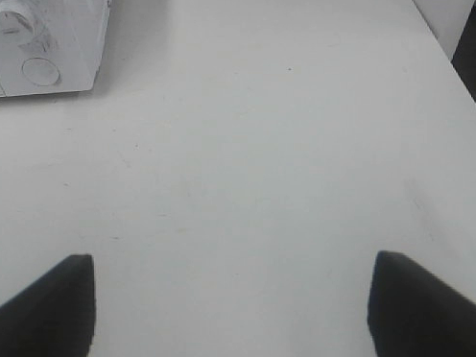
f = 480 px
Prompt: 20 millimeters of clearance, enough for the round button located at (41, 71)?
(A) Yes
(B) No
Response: (B) No

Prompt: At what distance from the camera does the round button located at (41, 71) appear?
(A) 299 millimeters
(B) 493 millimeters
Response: (B) 493 millimeters

